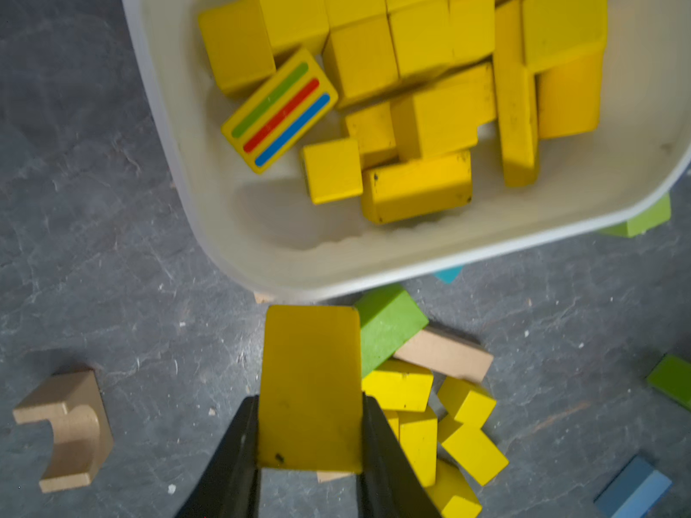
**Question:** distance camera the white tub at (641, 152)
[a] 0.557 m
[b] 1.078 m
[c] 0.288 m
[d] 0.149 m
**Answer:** [d]

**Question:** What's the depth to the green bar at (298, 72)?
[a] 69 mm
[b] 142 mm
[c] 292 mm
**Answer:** [b]

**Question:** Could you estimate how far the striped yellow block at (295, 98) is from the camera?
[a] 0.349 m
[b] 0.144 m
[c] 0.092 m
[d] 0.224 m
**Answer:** [b]

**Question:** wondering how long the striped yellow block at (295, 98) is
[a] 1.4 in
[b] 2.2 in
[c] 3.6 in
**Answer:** [b]

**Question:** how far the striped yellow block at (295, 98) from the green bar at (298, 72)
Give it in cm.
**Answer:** 1.1 cm

